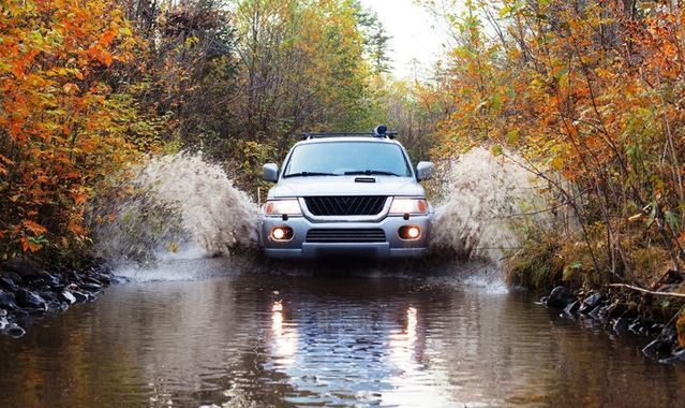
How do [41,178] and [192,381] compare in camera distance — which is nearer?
[192,381]

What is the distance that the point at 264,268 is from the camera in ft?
50.8

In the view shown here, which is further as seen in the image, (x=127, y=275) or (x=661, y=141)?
(x=127, y=275)

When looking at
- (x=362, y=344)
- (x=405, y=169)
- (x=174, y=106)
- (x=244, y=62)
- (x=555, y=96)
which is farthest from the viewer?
(x=244, y=62)

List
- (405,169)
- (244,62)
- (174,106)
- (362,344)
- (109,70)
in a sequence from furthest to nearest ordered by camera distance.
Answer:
(244,62) → (174,106) → (109,70) → (405,169) → (362,344)

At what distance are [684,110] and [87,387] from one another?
17.9 ft

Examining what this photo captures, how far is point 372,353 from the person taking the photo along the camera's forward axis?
776 cm

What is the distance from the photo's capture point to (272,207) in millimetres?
14289

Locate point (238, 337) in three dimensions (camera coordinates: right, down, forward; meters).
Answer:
(-0.84, 1.08, 8.64)

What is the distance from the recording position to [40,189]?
11781mm

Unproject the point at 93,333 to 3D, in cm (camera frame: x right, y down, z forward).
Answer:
(-206, 107, 888)

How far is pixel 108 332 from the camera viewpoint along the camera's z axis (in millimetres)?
8953

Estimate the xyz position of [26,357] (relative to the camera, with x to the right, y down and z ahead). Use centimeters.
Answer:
(-221, 107, 750)

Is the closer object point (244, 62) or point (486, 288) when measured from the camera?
point (486, 288)

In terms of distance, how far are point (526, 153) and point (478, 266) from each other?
2.11 m

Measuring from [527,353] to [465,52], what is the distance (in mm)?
5133

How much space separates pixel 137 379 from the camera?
261 inches

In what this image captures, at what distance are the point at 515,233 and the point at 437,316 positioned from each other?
3.94m

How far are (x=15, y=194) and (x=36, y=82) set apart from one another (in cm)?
236

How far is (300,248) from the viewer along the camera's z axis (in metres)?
14.0

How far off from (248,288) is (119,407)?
730cm

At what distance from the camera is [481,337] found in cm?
873

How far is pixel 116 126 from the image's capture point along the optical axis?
14.6m
